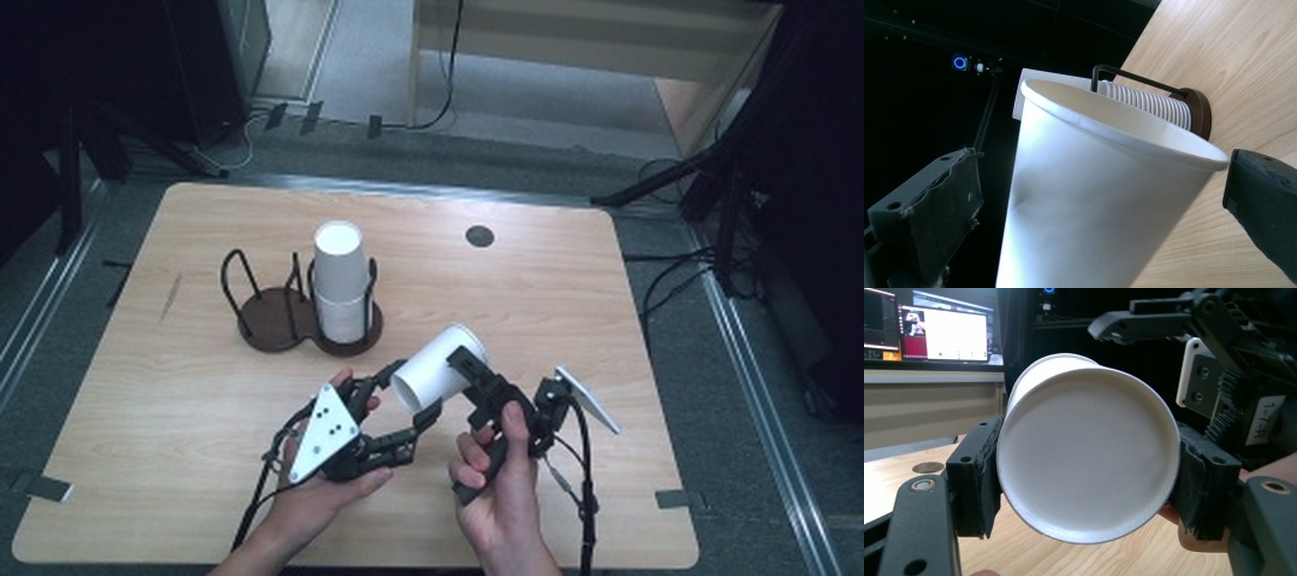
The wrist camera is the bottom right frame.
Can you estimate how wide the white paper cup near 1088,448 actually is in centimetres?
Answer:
Around 5.8 centimetres, I'd say.
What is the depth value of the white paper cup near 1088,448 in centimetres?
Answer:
It's roughly 8.6 centimetres from the lens.
